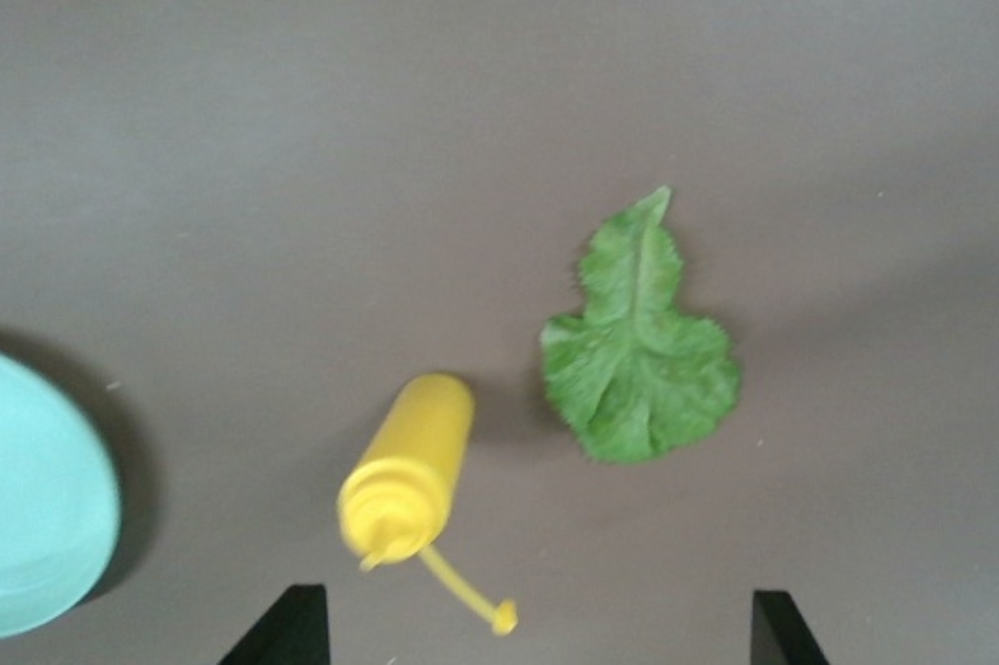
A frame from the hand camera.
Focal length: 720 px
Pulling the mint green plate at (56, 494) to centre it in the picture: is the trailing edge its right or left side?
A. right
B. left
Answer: B
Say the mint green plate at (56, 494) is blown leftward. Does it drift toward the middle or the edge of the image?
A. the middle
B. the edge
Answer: B
